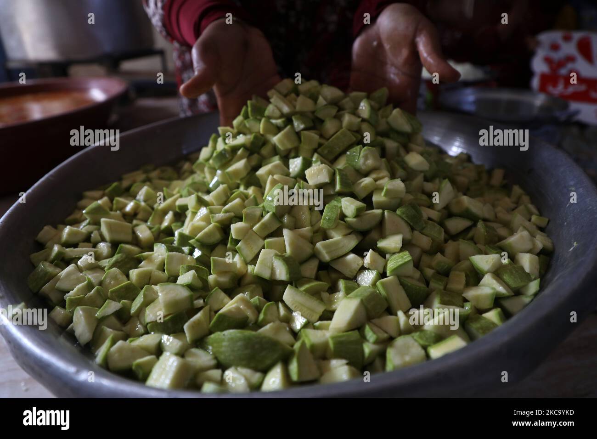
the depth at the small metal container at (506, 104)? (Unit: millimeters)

941

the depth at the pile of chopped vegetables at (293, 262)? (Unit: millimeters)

508

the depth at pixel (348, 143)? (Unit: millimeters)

599

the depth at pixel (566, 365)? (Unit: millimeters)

524

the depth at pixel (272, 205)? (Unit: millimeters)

542

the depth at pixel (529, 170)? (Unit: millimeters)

636

